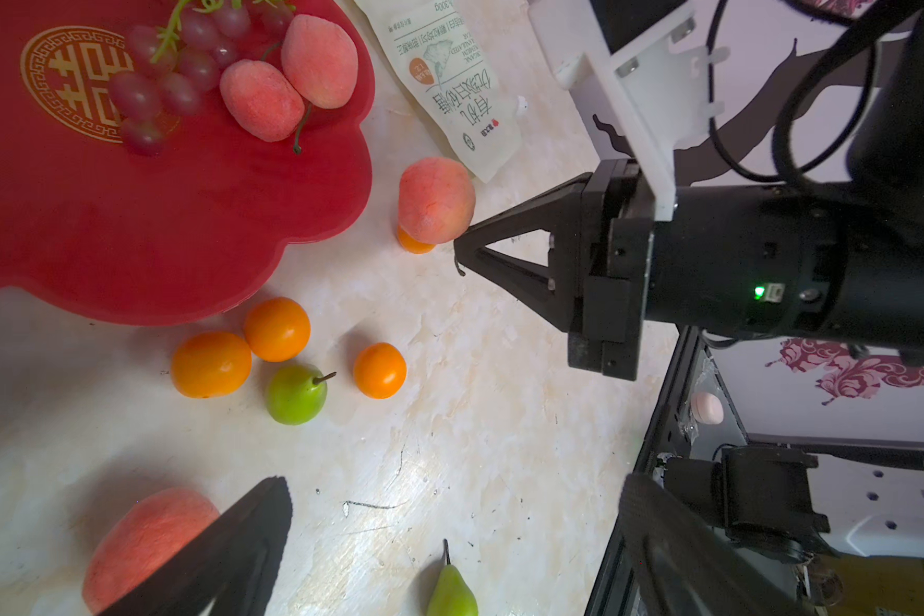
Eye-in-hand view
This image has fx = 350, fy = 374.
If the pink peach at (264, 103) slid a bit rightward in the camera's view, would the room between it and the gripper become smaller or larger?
smaller
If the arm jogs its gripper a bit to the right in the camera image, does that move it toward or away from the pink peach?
away from
